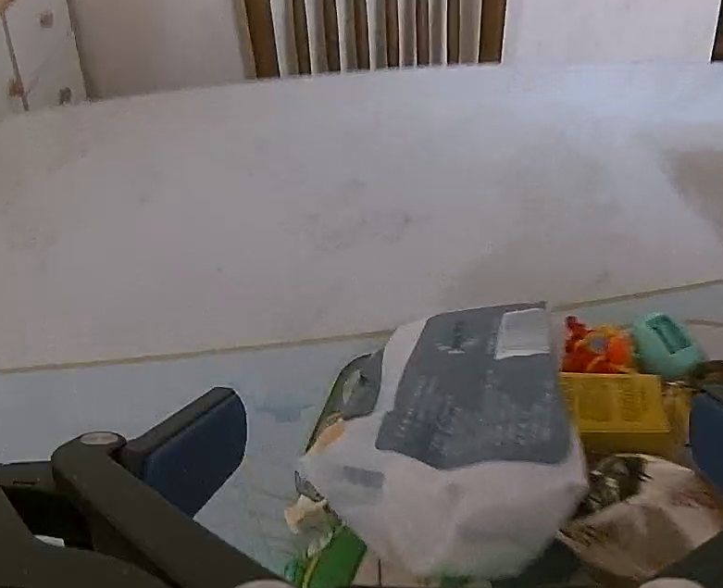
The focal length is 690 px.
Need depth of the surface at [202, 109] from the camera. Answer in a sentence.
From where the picture was taken, the surface at [202, 109] is about 21.5 in away.
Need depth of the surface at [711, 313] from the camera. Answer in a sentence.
From where the picture was taken, the surface at [711, 313] is about 13.4 in away.
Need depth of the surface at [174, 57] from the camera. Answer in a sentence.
From where the picture was taken, the surface at [174, 57] is about 47.0 in away.
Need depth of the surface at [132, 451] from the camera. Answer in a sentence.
From where the picture was taken, the surface at [132, 451] is about 4.1 in away.
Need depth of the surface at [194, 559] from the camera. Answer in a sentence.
From where the picture was taken, the surface at [194, 559] is about 2.8 in away.
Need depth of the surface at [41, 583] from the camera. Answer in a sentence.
From where the picture was taken, the surface at [41, 583] is about 2.5 in away.
